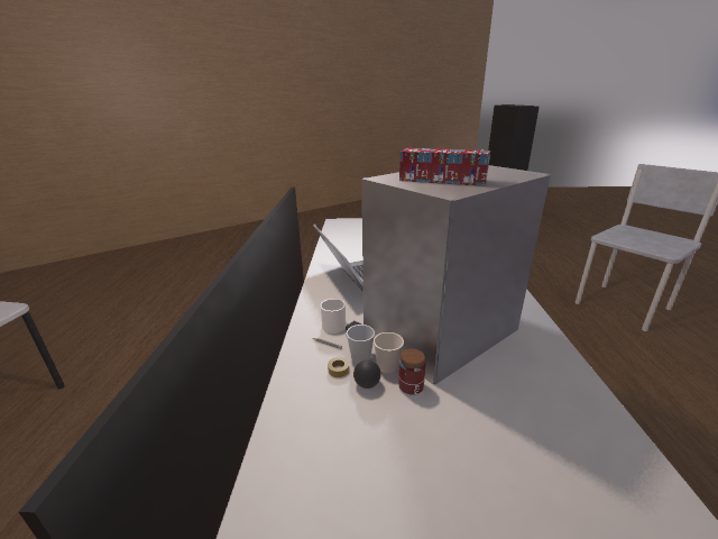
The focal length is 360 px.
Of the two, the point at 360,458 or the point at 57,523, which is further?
the point at 360,458

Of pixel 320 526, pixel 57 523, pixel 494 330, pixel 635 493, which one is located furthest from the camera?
pixel 494 330

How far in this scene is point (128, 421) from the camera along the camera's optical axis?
24.29 inches

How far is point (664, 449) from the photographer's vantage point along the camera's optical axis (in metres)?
1.400

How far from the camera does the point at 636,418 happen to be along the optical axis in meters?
1.537

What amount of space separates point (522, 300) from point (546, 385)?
248 mm

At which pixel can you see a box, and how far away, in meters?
(444, 166), 0.799 meters

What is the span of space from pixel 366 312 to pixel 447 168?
0.452m

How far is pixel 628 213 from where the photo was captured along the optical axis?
2335 mm

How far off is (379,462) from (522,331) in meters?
0.609

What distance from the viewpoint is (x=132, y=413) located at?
2.063 ft

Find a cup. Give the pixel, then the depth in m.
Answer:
(385, 356), 0.887 m

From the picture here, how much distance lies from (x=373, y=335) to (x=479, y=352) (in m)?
0.292

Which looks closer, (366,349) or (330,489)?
(330,489)

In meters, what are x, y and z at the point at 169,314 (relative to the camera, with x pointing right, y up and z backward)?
(-1.224, -0.294, -2.336)

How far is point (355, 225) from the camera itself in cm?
198.2

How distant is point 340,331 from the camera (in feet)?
3.555

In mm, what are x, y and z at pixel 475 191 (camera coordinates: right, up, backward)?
(240, 161, -746)

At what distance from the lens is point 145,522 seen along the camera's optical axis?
0.662m
